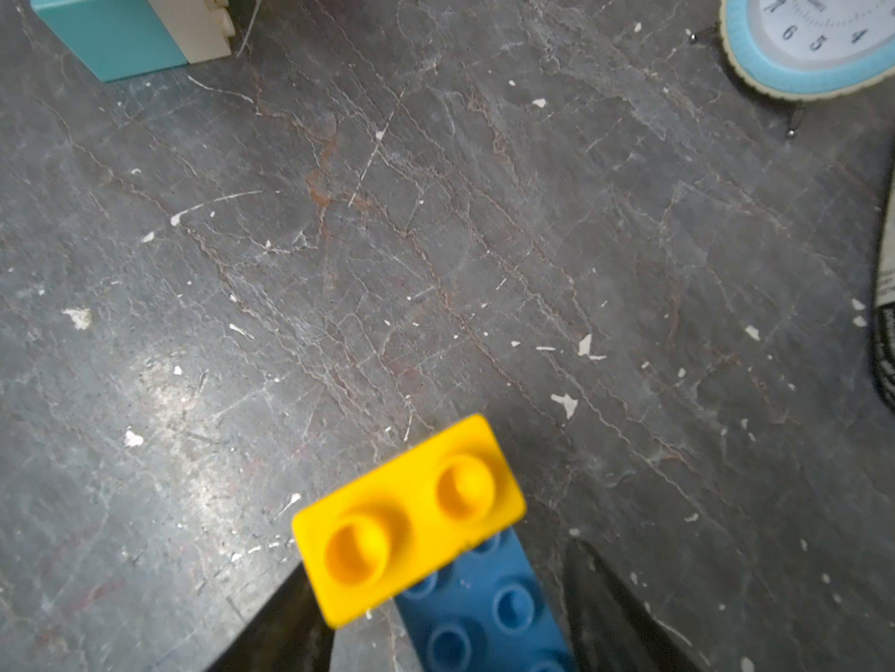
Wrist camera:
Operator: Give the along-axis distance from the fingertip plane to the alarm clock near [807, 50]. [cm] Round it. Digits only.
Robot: 12
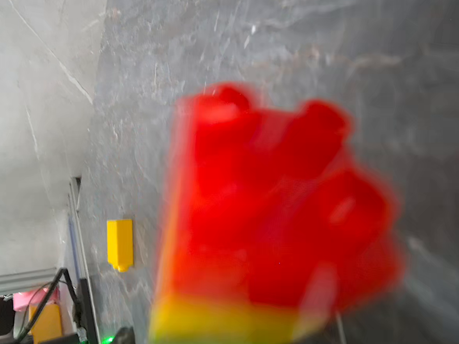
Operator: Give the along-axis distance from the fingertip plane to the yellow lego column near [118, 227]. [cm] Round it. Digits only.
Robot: 13
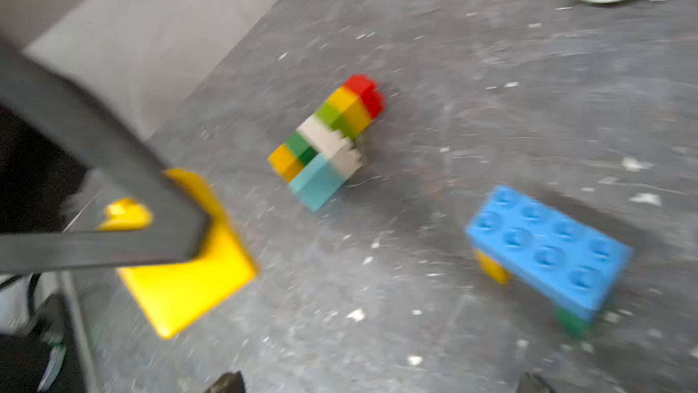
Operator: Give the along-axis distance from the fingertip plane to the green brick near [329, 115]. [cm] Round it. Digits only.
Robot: 25
